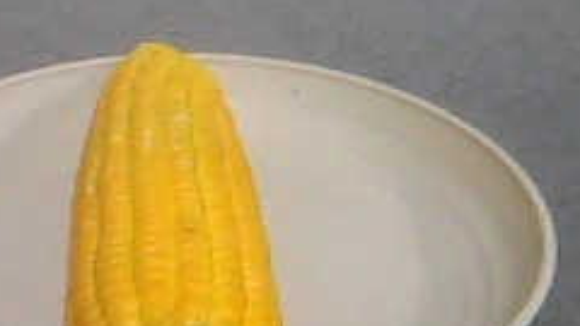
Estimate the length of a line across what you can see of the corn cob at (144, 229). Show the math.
Physical span ≈ 4.7 cm
Edges: (71, 229), (264, 229)
Span in pixels = 264 - 71 = 193 px
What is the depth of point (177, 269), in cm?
26.2
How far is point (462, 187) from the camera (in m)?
0.365
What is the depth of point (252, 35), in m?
0.508
